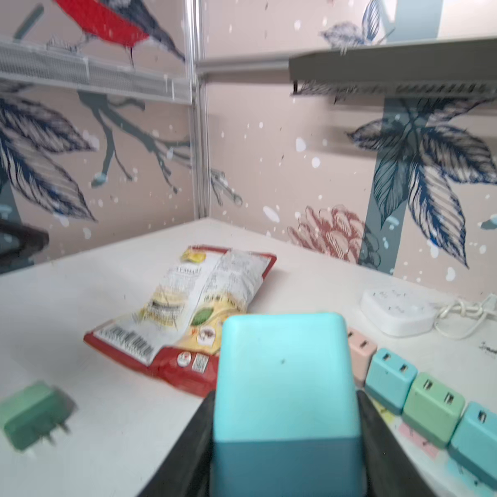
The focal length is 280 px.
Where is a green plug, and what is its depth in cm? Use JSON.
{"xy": [30, 413], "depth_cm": 25.9}
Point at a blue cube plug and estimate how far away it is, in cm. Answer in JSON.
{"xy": [486, 447], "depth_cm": 21.9}
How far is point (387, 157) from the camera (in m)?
0.620
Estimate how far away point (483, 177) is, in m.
0.533
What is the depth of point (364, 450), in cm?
7.8
